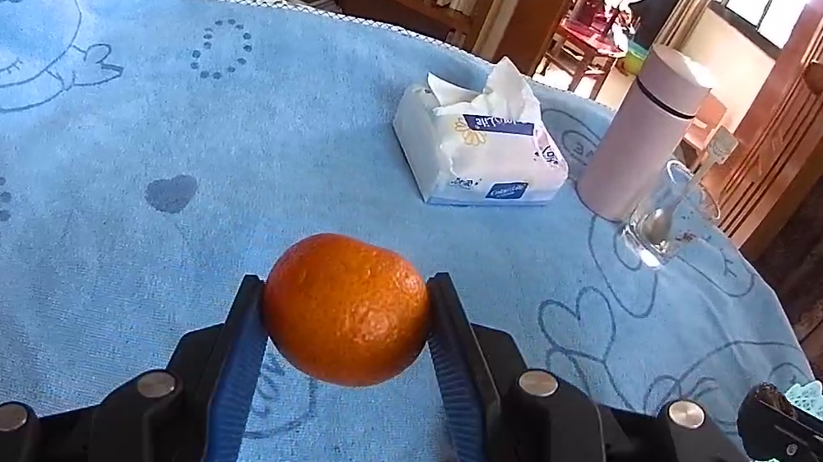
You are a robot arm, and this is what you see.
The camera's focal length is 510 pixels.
**The tissue pack remains still. In the picture, must the round orange seen at (344, 304) travel down or up to get to it?**
up

**Which way must the round orange seen at (344, 304) move to reach the tissue pack, left or right?**
right

**What displacement of the blue towel seen at (43, 177), in camera-frame left/right, up/down and forward/back, would make it coincide with the tissue pack seen at (485, 148)?**
right by 283 mm, up by 19 mm, forward by 94 mm

